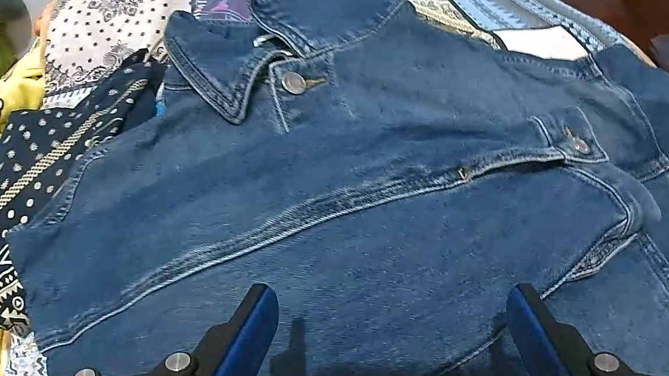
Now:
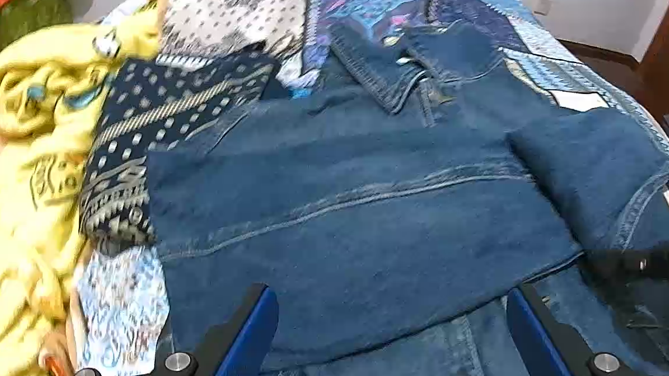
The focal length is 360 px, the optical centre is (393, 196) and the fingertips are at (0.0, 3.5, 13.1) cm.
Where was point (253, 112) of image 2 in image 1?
[94, 160]
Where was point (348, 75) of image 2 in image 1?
[186, 81]
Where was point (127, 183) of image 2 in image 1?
[8, 267]
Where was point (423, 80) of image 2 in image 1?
[275, 64]
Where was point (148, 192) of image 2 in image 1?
[19, 278]
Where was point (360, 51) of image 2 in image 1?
[194, 47]
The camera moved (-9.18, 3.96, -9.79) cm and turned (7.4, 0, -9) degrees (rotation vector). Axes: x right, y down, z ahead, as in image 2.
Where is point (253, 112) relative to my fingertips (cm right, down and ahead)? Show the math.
Match in image 1: (94, 160)
Lens distortion: too large to triangulate
Depth by eye ~ 30.0 cm
Right of the camera ~ -12.6 cm
Down from the camera ~ -7.5 cm
From the fingertips = (right, down, depth) - fingertips = (-12.6, -7.5, 30.0) - (0.0, 3.5, 13.1) = (-12.6, -11.0, 16.9) cm
Between the fingers? no
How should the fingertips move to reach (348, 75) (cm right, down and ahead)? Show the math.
Match in image 1: (186, 81)
Lens distortion: too large to triangulate
Depth by eye ~ 31.9 cm
Right of the camera ~ -4.2 cm
Down from the camera ~ -11.3 cm
From the fingertips = (right, down, depth) - fingertips = (-4.2, -11.3, 31.9) - (0.0, 3.5, 13.1) = (-4.2, -14.8, 18.8) cm
Between the fingers? no
